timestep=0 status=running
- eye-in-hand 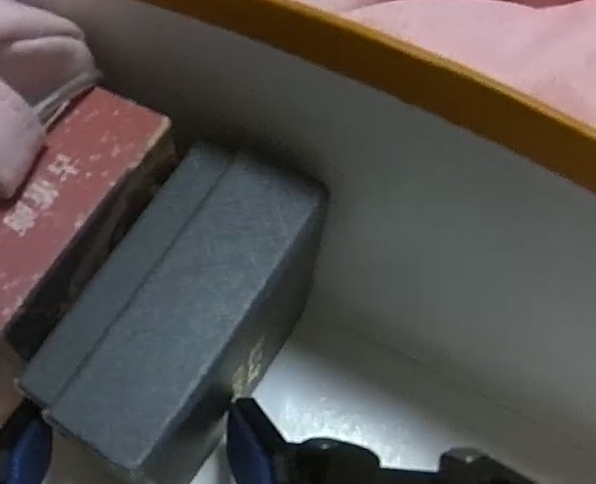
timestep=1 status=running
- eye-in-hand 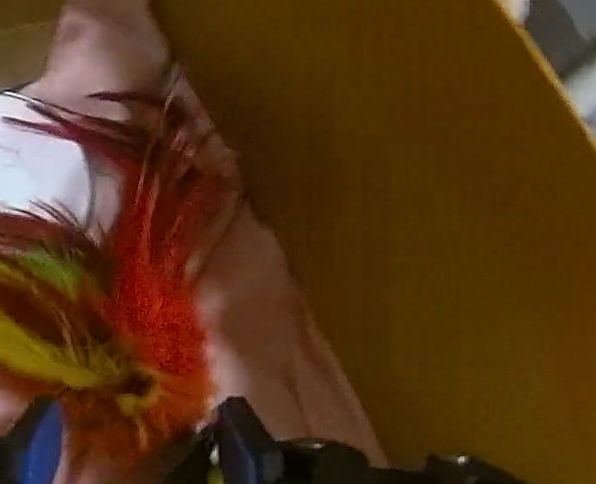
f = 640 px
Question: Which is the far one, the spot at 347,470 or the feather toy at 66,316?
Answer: The feather toy at 66,316.

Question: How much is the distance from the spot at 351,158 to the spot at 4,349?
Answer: 0.110 m.

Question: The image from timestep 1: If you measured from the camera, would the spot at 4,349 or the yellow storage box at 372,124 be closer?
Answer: The spot at 4,349.

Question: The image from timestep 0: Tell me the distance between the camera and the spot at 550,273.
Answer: 0.132 m.

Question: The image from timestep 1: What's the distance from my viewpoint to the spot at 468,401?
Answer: 0.183 m.

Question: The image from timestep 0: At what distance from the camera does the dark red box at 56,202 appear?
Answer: 0.125 m.

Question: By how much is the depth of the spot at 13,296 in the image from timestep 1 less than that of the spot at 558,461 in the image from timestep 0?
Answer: 0.029 m.

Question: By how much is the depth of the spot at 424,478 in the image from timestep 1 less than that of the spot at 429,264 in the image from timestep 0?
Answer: 0.061 m.

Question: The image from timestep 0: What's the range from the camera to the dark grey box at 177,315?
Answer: 0.129 m.

